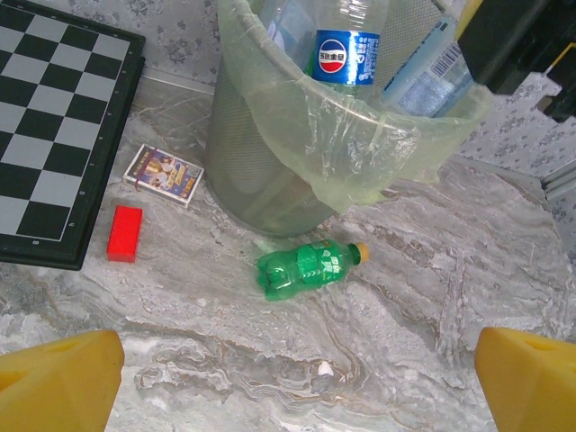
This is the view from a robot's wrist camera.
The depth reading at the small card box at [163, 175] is 46.9 cm.
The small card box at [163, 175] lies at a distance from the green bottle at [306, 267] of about 22.5 cm.
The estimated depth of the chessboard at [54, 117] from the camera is 42.4 cm.
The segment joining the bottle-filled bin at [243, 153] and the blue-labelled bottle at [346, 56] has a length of 14.1 cm.
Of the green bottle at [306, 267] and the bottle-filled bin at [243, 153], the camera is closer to the bottle-filled bin.
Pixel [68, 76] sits 45.5 cm from the camera.
